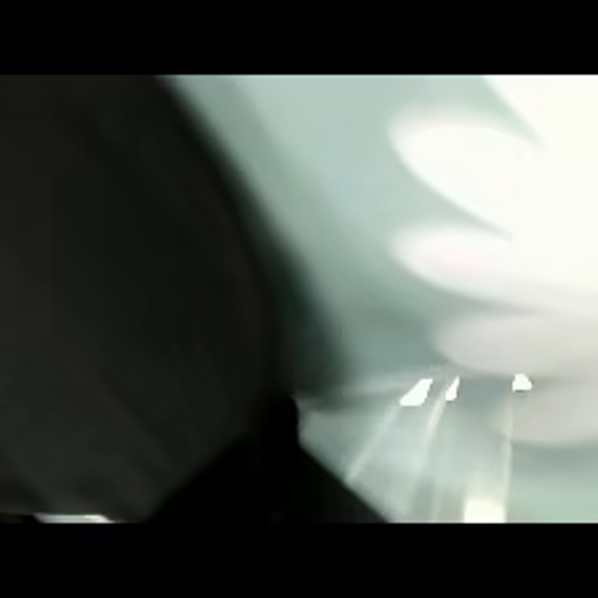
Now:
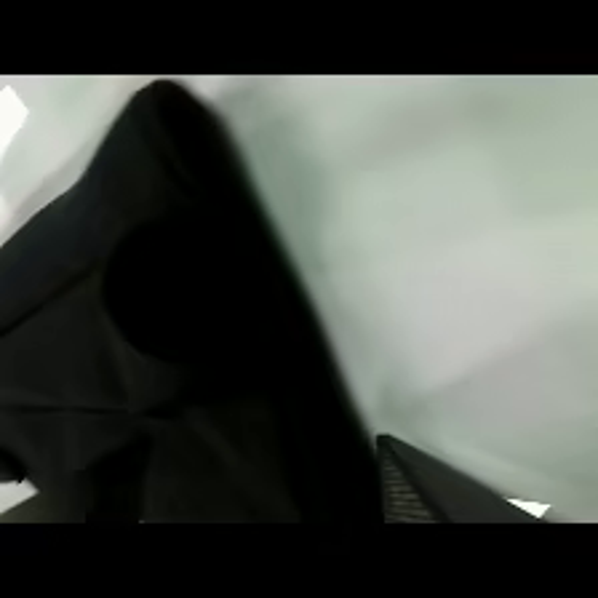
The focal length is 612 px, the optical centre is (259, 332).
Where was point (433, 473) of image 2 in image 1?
on the gripper
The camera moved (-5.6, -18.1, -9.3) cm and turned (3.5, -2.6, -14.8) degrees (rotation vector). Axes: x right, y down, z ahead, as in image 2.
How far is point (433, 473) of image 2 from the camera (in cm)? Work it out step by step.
In image 1: it moves with the camera, so can't triangulate
Depth by eye ≈ 16.0 cm
